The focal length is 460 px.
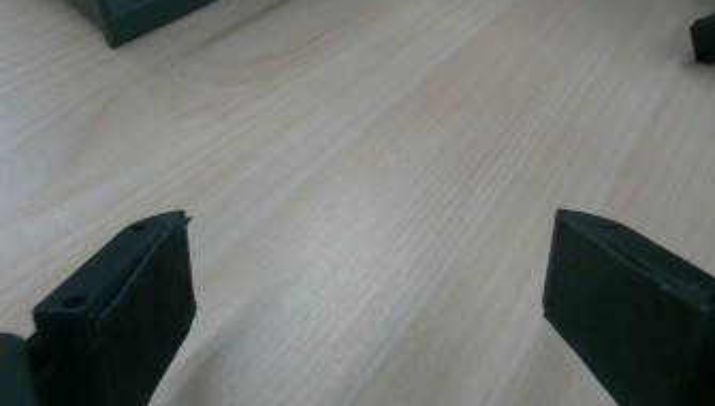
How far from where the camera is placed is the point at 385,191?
0.503 feet

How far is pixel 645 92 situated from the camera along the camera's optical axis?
208 mm

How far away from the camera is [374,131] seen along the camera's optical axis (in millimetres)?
170

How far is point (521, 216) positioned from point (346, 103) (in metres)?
0.07

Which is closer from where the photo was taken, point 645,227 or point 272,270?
point 272,270

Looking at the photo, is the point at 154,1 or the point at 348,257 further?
the point at 154,1

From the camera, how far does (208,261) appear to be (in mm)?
129

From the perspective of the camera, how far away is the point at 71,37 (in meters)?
0.18

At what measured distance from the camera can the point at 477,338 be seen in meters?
0.13

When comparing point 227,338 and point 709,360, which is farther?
point 227,338

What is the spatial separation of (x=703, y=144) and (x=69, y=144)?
236mm

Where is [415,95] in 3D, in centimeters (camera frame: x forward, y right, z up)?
(18.6, 2.3, 4.3)

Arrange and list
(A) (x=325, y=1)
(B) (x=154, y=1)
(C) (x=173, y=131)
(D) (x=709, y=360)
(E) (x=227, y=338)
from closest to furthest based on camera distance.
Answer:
(D) (x=709, y=360) → (E) (x=227, y=338) → (C) (x=173, y=131) → (B) (x=154, y=1) → (A) (x=325, y=1)

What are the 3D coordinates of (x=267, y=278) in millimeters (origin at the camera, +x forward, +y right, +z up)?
(128, -25, -21)

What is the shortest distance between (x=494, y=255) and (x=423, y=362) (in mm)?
42

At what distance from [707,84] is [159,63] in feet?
0.79

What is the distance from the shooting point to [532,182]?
0.16 metres

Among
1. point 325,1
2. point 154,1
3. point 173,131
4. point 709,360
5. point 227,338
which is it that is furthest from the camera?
point 325,1

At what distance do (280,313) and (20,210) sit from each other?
83mm

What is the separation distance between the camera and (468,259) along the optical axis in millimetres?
142

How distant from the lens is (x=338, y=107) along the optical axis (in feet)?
0.57

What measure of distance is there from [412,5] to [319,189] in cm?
12.8

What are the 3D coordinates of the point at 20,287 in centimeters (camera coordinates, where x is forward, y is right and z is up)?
(11.6, -8.9, -2.2)
